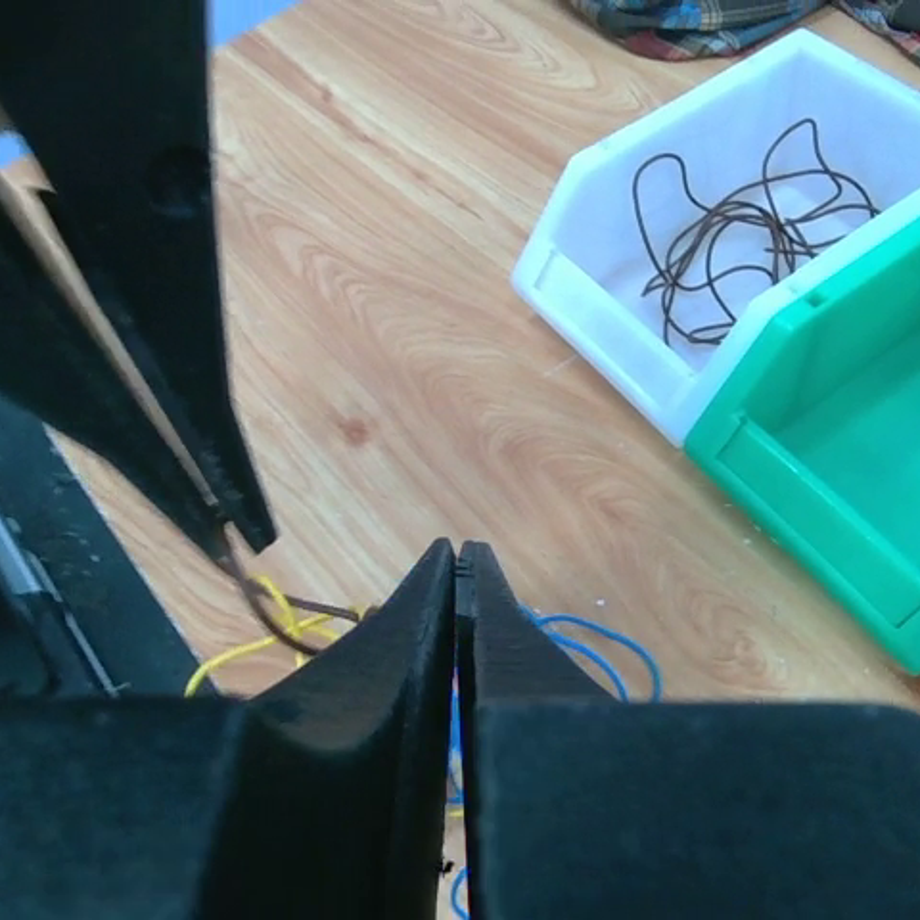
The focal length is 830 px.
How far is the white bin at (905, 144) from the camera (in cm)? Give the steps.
Actual size ≈ 18.6 cm
Edge pixels: (573, 346), (883, 74)
Size in the image = √((883 - 573)² + (346 - 74)²) = 412 px
Distance from the camera = focal length × actual size / size in the image = 830 × 18.6 / 412 = 37.5 cm
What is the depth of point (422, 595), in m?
0.113
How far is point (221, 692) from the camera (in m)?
0.336
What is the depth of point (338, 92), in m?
0.542
